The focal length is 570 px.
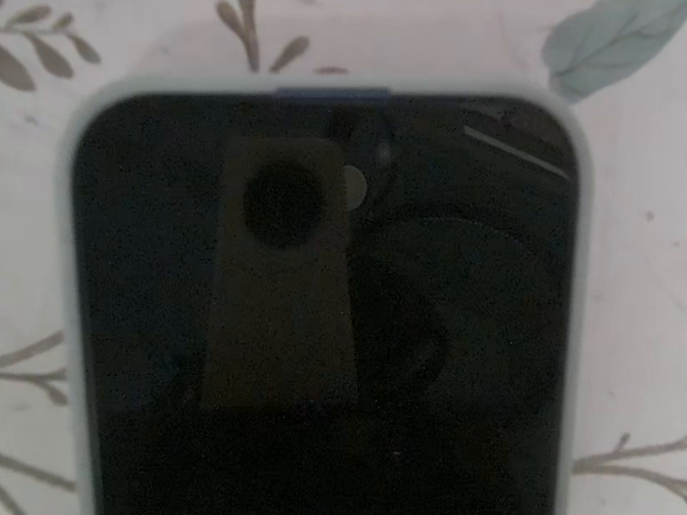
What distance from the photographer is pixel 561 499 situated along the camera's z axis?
87 mm

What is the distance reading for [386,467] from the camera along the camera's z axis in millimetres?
81

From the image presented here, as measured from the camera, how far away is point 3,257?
85mm

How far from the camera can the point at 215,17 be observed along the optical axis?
0.087 metres

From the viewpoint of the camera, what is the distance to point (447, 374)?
8.1cm

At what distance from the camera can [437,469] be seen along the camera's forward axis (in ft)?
0.269

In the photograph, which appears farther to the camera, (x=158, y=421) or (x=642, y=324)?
(x=642, y=324)

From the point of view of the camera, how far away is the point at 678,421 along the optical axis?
0.104 meters

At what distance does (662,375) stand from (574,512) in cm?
2.8

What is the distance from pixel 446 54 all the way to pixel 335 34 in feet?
0.058

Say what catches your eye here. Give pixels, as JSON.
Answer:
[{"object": "cased phone", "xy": [326, 345]}]

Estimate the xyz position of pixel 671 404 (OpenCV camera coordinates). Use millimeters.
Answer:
(60, 26, 103)

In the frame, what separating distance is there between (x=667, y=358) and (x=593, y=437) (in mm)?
19

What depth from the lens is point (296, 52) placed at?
0.089 m

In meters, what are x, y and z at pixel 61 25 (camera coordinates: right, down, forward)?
(-0.041, -0.031, 0.084)

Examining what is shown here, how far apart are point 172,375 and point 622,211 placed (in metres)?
0.078

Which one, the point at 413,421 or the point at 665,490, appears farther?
the point at 665,490
